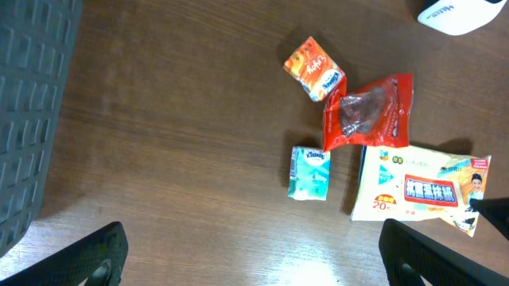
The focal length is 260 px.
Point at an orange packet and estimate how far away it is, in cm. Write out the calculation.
Position in the image: (310, 64)
Endpoints: (295, 50), (331, 90)
Size in pixels = sqrt((331 - 295)^2 + (90 - 50)^2) = 54 px
True size: about 7.4 cm
Distance = focal length * true size / size in pixels = 260 * 7.4 / 54 = 35.6 cm
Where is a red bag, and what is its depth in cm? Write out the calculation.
Position in the image: (367, 115)
Endpoints: (324, 114), (410, 110)
Size in pixels = sqrt((410 - 324)^2 + (114 - 110)^2) = 86 px
True size: about 12.2 cm
Distance = focal length * true size / size in pixels = 260 * 12.2 / 86 = 36.9 cm
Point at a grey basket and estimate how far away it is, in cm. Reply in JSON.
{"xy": [40, 22], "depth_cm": 23.6}
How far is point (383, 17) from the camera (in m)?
0.397
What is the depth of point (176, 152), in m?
0.359
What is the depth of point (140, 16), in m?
0.332
